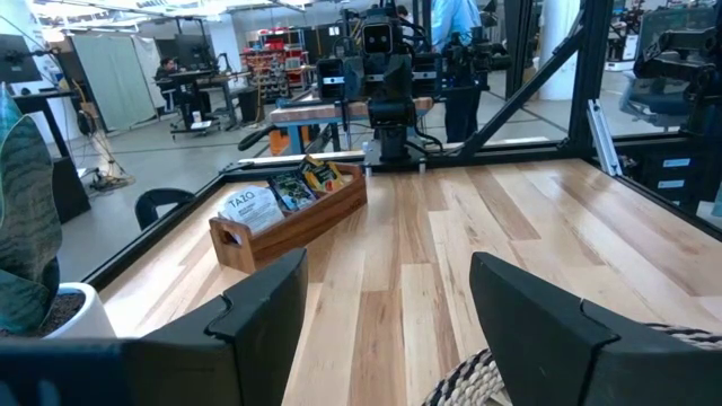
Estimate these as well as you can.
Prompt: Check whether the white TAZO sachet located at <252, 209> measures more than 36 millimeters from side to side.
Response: yes

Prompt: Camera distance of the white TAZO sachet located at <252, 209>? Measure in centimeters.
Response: The distance from the camera to the white TAZO sachet located at <252, 209> is 45.6 centimeters.

